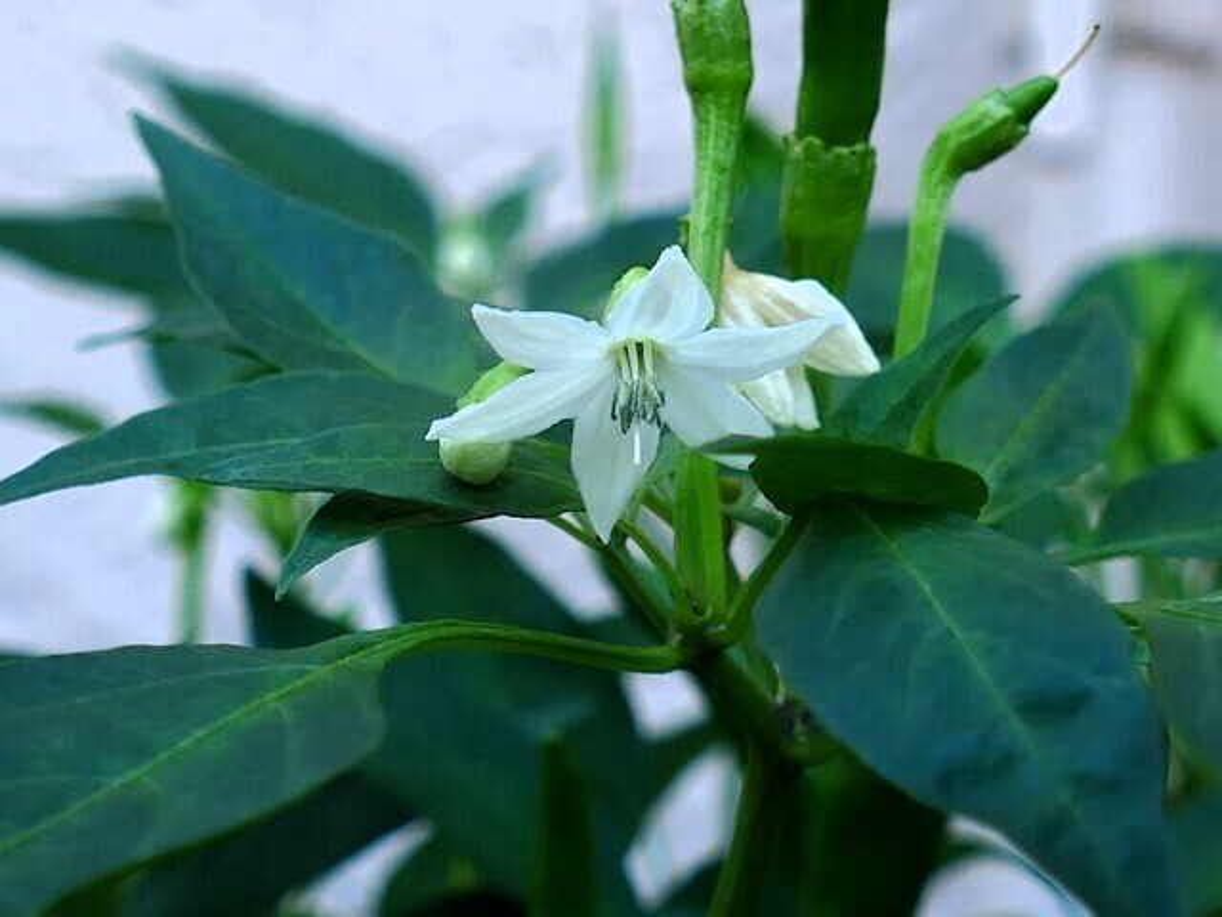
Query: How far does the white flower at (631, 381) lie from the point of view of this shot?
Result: Roughly 0.131 m from the viewpoint.
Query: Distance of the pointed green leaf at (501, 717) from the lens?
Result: Maybe 0.186 m.
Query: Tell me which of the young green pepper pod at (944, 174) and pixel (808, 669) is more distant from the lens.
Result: The young green pepper pod at (944, 174), by depth.
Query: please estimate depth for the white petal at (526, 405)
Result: The camera is 0.128 m from the white petal at (526, 405).
